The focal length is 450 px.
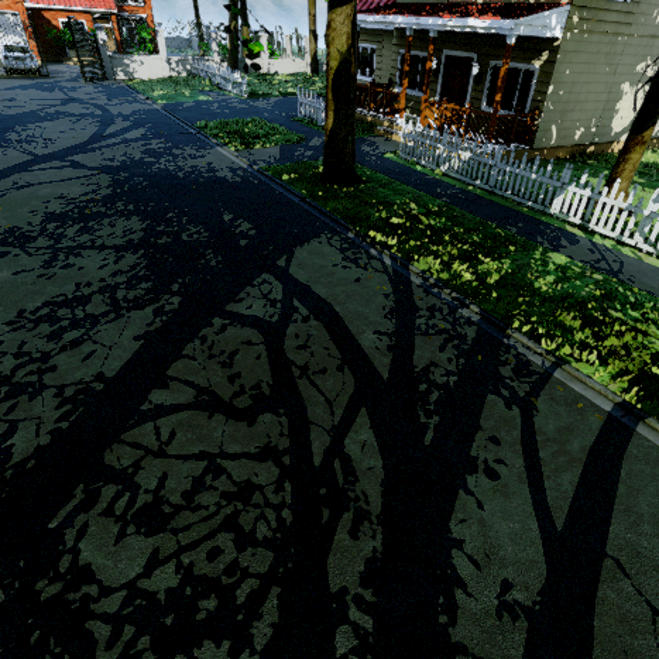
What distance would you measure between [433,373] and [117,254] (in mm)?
5860

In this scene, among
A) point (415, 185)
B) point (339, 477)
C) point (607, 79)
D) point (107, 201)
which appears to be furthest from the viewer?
point (607, 79)

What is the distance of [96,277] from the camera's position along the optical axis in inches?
291

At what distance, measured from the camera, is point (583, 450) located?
4.41 metres

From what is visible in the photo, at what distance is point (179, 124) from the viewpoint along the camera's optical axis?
730 inches

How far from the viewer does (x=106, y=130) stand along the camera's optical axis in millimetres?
16844

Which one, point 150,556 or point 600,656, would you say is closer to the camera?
point 600,656

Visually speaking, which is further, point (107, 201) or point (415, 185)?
point (415, 185)

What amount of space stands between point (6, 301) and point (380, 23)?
15550mm

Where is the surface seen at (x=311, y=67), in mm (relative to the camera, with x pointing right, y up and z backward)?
(-1122, 17538, -32724)

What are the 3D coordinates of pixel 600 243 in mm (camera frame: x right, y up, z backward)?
(5520, 1706, -9099)

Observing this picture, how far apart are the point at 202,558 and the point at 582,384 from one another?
470 centimetres

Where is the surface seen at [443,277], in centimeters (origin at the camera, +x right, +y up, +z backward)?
(198, 85, -777)

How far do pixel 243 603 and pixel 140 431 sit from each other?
2.15 metres

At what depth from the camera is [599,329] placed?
618 centimetres

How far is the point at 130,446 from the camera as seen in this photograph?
438cm

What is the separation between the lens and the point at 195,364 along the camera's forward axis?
5511mm

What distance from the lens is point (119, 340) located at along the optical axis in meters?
5.92

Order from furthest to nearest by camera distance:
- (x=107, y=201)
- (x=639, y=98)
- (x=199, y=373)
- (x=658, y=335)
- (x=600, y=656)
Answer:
(x=639, y=98), (x=107, y=201), (x=658, y=335), (x=199, y=373), (x=600, y=656)

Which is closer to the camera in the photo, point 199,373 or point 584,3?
point 199,373

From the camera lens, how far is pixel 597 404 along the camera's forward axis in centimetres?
508

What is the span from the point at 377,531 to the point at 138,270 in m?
5.94

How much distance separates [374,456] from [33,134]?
16873 millimetres
